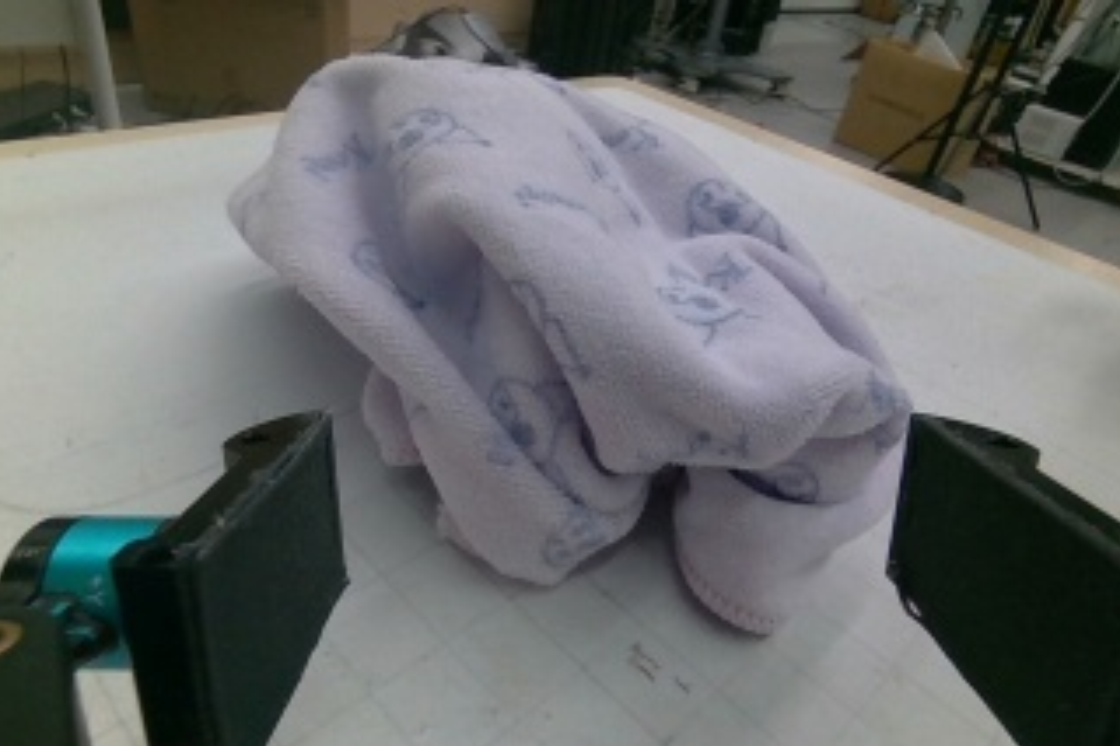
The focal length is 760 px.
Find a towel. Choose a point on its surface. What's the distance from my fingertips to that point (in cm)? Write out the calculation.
Where the fingertips would meet: at (607, 470), depth ≈ 11.4 cm
Towel: at (589, 316), depth ≈ 14.6 cm
Ahead = object depth − fingertip depth = 14.6 − 11.4 = 3.2 cm
Right of the fingertips ≈ -0.1 cm
Down from the fingertips ≈ -2.7 cm
Total distance = √(ahead² + right² + down²) = √(3.2² + (-0.1)² + (-2.7)²) = 4.2 cm
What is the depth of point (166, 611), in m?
0.064
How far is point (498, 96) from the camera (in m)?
0.189
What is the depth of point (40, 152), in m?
0.339
